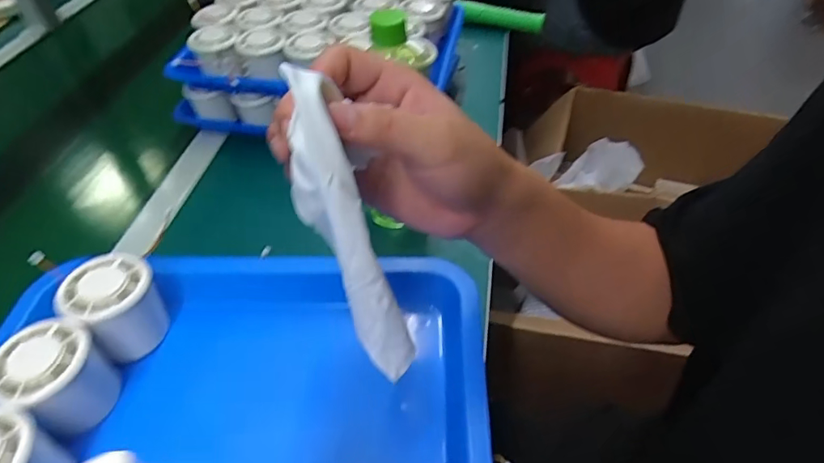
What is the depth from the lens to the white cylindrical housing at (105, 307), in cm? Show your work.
Edges: (73, 270), (162, 340)
Real size across the line of sight ≈ 7.9 cm
Size in pixels = sqrt((162 - 73)^2 + (340 - 270)^2) = 113 px
Focal length ≈ 510 px
Distance = focal length * real size / size in pixels = 510 * 7.9 / 113 = 35.7 cm
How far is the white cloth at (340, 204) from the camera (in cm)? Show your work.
Edges: (296, 67), (388, 379)
Real size across the line of sight ≈ 15.5 cm
Size in pixels = sqrt((388 - 296)^2 + (379 - 67)^2) = 325 px
Distance = focal length * real size / size in pixels = 510 * 15.5 / 325 = 24.3 cm
